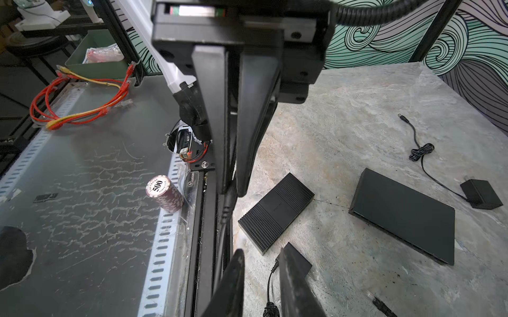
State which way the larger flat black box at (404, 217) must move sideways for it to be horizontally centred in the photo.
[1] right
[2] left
2
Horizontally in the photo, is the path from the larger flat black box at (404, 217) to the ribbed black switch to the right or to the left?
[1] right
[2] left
2
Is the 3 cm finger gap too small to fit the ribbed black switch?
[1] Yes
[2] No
1
